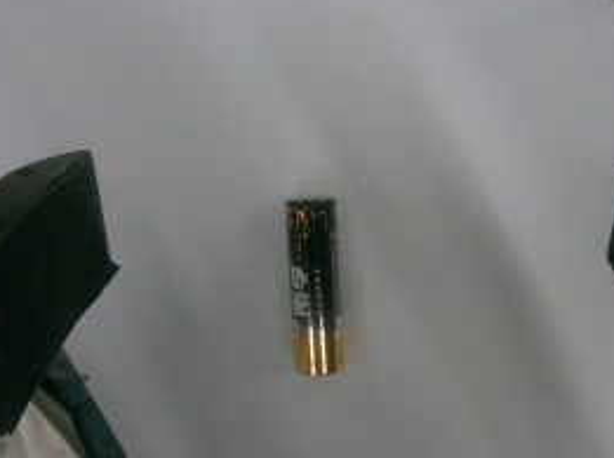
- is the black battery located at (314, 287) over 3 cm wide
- no
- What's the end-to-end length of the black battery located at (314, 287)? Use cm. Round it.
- around 5 cm
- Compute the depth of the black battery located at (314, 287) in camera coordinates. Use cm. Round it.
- around 14 cm
